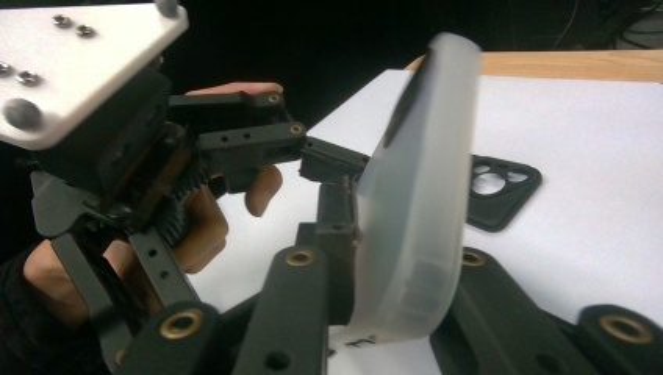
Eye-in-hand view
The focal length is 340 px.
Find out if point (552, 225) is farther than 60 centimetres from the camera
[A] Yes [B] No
[B] No

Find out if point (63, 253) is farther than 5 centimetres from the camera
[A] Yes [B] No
[A] Yes

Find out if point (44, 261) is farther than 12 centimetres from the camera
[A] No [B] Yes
[B] Yes

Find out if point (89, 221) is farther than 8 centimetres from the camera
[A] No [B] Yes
[B] Yes

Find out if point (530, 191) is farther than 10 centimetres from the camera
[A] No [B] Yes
[B] Yes

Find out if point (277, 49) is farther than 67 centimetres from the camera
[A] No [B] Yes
[B] Yes

